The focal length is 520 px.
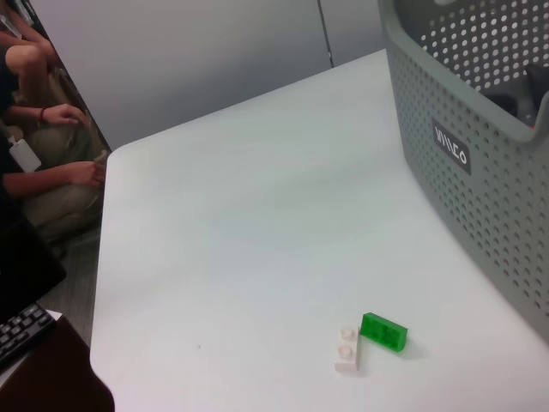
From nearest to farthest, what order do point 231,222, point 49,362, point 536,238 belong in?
1. point 536,238
2. point 231,222
3. point 49,362

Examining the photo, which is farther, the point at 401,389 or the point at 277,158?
the point at 277,158

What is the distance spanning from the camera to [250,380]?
378 millimetres

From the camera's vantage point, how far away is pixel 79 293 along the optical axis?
5.652ft

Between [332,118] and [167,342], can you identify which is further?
[332,118]

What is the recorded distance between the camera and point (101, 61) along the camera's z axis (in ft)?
2.651

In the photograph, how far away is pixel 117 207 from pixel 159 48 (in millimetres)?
308

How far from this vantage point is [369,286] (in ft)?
1.360

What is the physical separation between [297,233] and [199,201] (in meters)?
0.140

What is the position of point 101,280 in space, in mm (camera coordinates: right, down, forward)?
(-176, 70, 516)

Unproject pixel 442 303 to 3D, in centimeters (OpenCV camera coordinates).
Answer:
(11.9, 6.9, 38.4)

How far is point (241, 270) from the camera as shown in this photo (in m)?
0.469

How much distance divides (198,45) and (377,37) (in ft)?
0.904

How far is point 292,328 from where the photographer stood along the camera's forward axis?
403 mm

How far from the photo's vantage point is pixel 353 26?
31.26 inches

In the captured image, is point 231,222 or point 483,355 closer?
point 483,355

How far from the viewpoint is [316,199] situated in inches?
20.39

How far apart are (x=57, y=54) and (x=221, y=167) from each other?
1.213 ft

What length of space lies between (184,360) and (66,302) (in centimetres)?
145.6

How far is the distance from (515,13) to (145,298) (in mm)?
440

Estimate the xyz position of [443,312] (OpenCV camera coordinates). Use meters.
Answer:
(0.118, 0.074, 0.377)

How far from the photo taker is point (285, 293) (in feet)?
1.424

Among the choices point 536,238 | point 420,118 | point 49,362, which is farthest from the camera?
point 49,362
